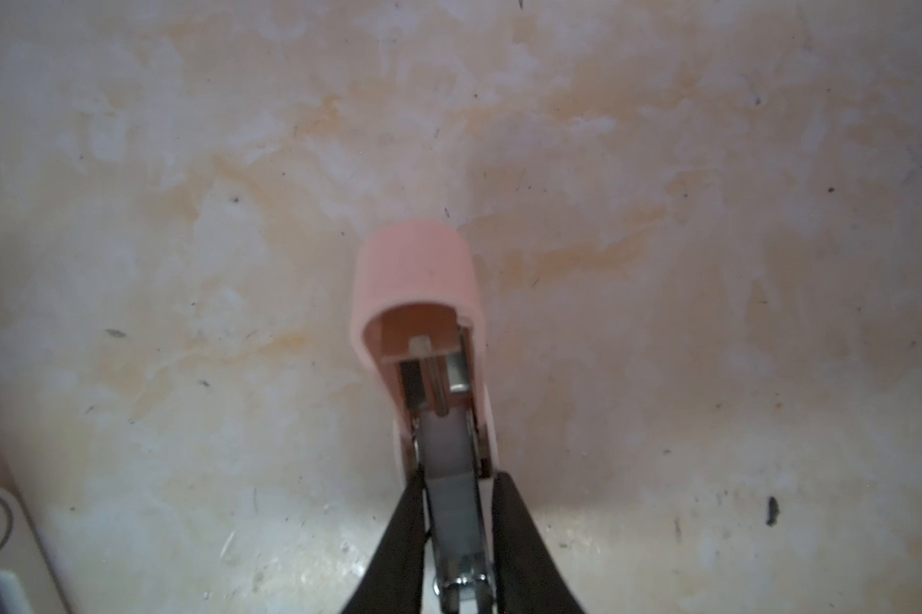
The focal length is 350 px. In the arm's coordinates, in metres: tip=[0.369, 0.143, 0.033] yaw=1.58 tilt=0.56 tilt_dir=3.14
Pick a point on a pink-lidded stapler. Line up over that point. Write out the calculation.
Pink-lidded stapler: pixel (494, 580)
Spot straight below the gripper: (450, 499)
Error right in the picture ≈ 0.008 m
Error up in the picture ≈ 0.002 m
Picture right, in the arm's axes = (cos(yaw), sin(yaw)) = (cos(1.58), sin(1.58)) = (-0.009, 1.000)
Picture up, in the arm's axes = (-sin(yaw), cos(yaw)) = (-1.000, -0.009)
Move = error right × picture right + error up × picture up = 0.008 × (-0.009, 1.000) + 0.002 × (-1.000, -0.009) = (-0.002, 0.008) m
Target = tip + move = (0.369, 0.143) + (-0.002, 0.008) = (0.367, 0.151) m
Length of the move = √((-0.002)² + 0.008²) = 0.008 m
Lined up before the move (within 0.02 m)? 0.008 < 0.02, so yes
